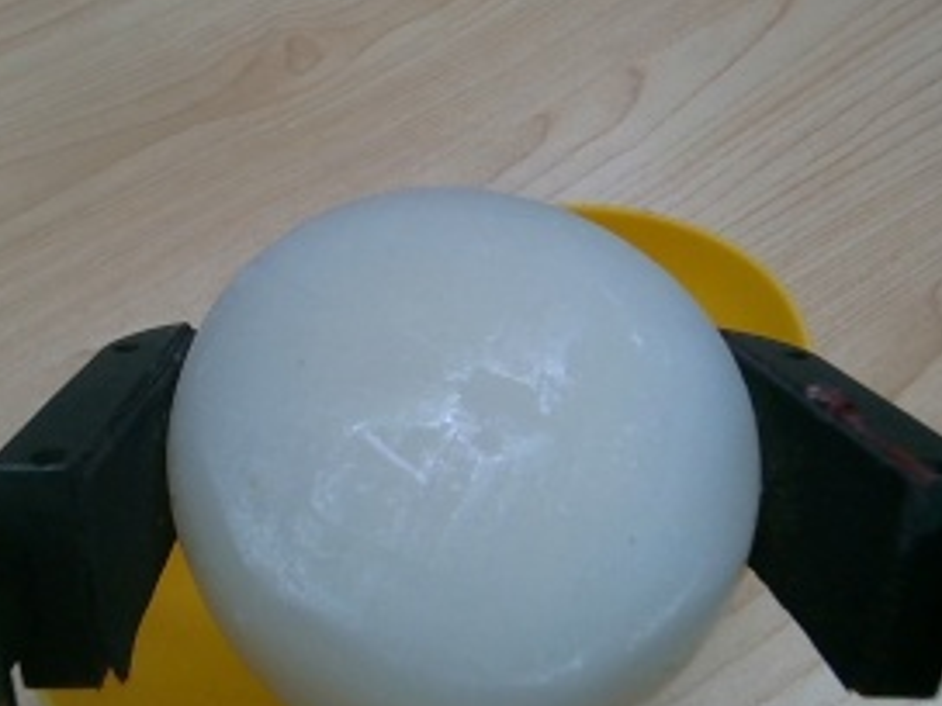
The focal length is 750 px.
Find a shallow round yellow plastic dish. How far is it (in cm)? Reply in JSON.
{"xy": [192, 700], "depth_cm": 10.8}
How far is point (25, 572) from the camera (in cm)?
6.8
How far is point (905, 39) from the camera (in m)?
0.225
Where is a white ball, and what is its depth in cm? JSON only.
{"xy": [462, 427], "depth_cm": 7.3}
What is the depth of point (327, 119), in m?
0.211
